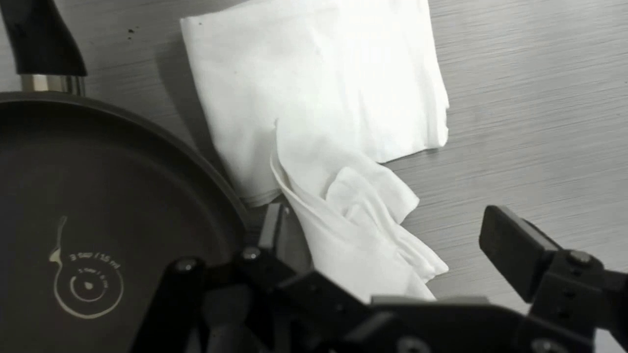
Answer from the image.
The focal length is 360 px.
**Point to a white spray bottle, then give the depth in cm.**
no white spray bottle visible

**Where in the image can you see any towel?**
(314, 73)

